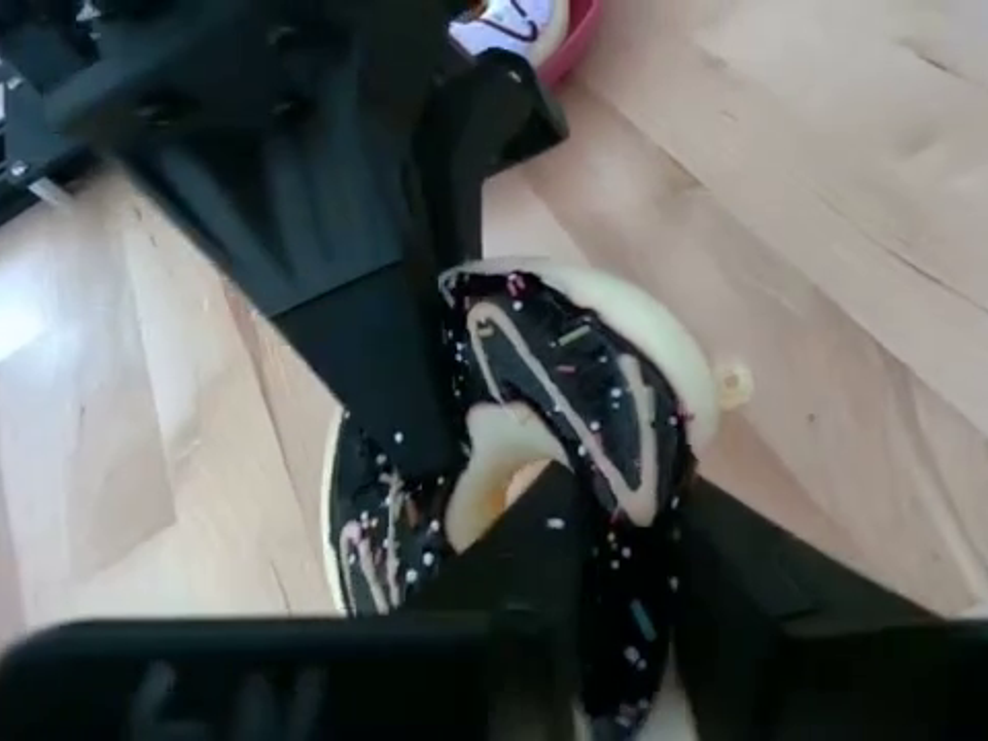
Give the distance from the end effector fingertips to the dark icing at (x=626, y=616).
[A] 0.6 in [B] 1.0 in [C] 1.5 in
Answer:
B
